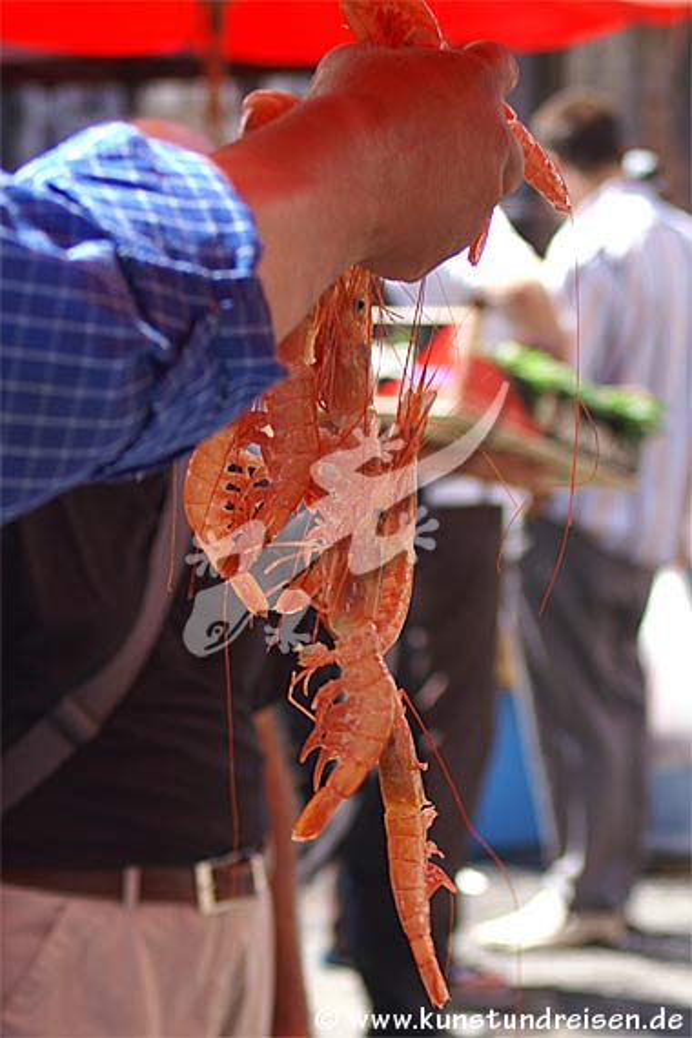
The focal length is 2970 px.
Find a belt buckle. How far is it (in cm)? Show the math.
Location: (210, 887)
Endpoints: (197, 896), (263, 858)
Apparent span = sqrt((263 - 197)^2 + (896 - 858)^2) = 76 px
Actual span ≈ 5.0 cm
Depth = focal length * actual span / apparent span = 2970 * 5.0 / 76 = 195.4 cm
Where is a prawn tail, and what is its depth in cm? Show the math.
Location: (412, 853)
Endpoints: (397, 707), (437, 1006)
Apparent span = sqrt((437 - 397)^2 + (1006 - 707)^2) = 302 px
Actual span ≈ 12.6 cm
Depth = focal length * actual span / apparent span = 2970 * 12.6 / 302 = 123.9 cm
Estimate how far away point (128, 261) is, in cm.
108.1
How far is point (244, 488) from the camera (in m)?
1.256
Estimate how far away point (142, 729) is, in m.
1.966
